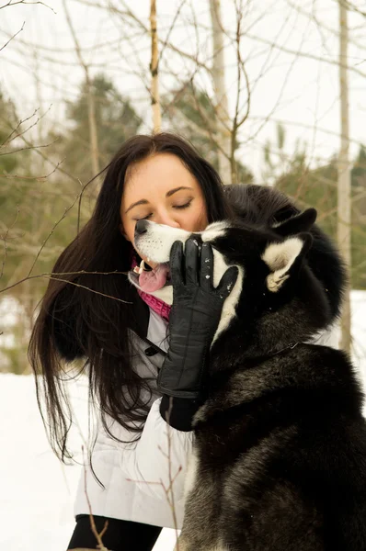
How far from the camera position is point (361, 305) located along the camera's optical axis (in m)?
14.2

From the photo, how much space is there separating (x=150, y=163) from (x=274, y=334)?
1.01 metres

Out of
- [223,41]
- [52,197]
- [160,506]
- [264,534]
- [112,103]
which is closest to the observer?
[264,534]

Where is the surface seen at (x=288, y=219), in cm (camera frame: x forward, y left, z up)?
(247, -45, 24)

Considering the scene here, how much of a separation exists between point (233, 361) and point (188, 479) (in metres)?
0.47

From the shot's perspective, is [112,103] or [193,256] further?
[112,103]

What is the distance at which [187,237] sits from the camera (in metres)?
2.26

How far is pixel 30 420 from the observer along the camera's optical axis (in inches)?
191

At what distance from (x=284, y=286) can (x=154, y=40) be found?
2756 millimetres

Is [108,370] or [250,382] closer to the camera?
[250,382]

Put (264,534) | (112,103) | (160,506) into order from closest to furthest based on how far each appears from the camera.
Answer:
1. (264,534)
2. (160,506)
3. (112,103)

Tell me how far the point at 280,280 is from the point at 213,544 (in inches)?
37.5

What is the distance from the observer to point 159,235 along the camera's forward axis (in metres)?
2.22

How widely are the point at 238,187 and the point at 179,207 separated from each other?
45 cm

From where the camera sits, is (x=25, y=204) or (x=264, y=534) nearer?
(x=264, y=534)

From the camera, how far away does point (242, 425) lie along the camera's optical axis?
2121 millimetres

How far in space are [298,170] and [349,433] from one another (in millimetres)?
3698

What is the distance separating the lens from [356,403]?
80.8 inches

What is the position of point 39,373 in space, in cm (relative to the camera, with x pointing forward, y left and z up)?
(306, 76, -52)

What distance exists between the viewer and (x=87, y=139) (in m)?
11.2

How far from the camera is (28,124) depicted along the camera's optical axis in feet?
28.7

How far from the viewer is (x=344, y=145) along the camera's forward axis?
262 inches

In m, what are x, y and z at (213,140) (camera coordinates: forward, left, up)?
(4.36, -0.23, 1.02)
